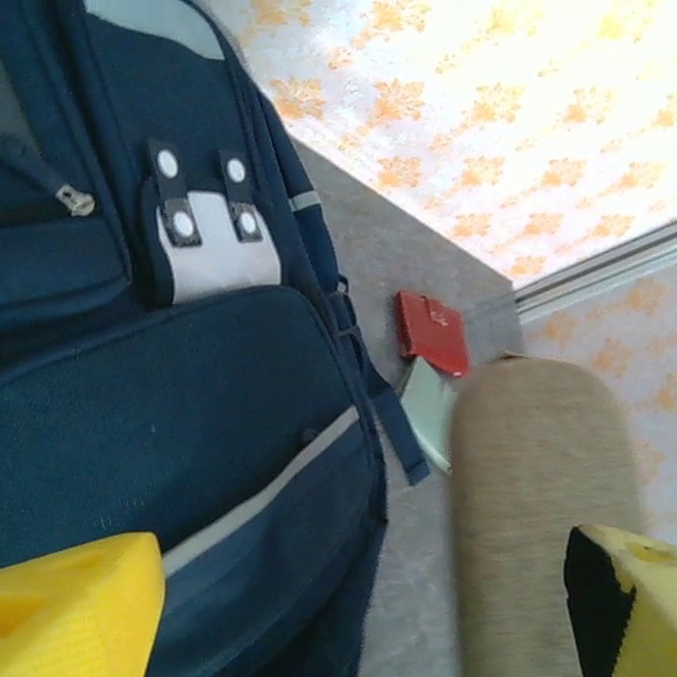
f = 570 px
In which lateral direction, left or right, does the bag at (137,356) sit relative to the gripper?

left

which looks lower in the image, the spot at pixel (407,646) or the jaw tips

the spot at pixel (407,646)

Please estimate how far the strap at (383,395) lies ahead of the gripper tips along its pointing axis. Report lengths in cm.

36.6 cm

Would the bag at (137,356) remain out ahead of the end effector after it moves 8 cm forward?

yes

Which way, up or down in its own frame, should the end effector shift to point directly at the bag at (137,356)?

down

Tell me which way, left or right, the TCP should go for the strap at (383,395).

right

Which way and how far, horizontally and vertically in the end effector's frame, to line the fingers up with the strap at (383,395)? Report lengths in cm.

1.5 cm to the right and 18.6 cm down

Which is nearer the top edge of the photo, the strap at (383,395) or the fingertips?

the strap at (383,395)

